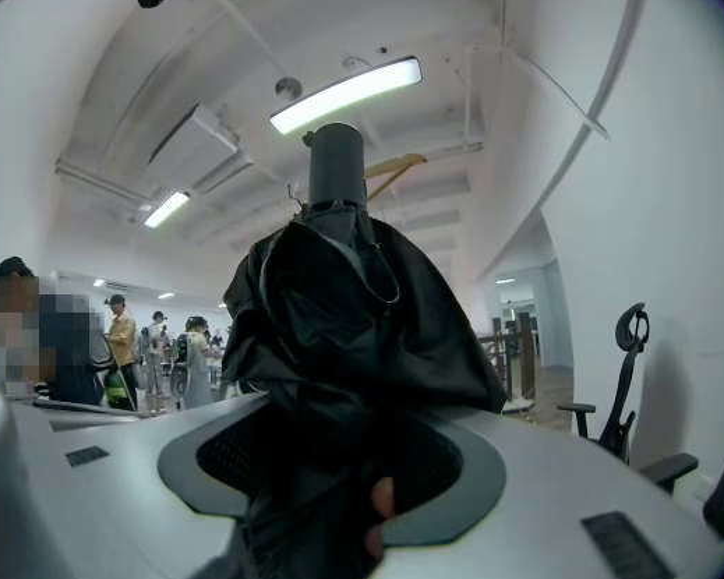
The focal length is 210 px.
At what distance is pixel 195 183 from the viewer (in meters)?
1.661

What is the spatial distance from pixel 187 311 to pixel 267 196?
2.976 meters

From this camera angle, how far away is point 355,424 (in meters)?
0.085

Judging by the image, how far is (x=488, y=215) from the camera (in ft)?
9.377

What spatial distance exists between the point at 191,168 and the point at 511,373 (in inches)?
163.48

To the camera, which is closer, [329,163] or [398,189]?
[329,163]

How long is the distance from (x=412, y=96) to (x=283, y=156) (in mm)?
1619

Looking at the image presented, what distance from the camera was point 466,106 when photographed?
1.626 metres

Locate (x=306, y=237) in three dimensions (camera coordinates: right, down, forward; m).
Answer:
(-0.024, -0.023, 0.089)

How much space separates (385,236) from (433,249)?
5266 millimetres

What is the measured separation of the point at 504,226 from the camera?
2445 mm

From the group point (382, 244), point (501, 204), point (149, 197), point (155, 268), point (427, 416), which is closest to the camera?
point (427, 416)

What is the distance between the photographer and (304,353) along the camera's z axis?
8.6cm

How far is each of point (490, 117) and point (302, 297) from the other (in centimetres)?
299.1

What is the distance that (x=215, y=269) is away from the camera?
12.287 ft

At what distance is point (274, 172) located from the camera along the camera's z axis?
2.396 metres

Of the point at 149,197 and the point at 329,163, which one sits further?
the point at 149,197

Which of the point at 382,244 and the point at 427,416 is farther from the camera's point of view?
the point at 382,244

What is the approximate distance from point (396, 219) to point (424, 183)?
983 millimetres

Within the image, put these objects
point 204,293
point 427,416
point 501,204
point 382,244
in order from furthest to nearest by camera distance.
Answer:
point 204,293
point 501,204
point 382,244
point 427,416

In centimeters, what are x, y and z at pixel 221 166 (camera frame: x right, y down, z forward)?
(-130.8, -117.5, 155.5)

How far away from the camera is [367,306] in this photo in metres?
0.092

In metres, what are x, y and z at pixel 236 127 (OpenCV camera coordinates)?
(-1.193, -1.606, 1.534)
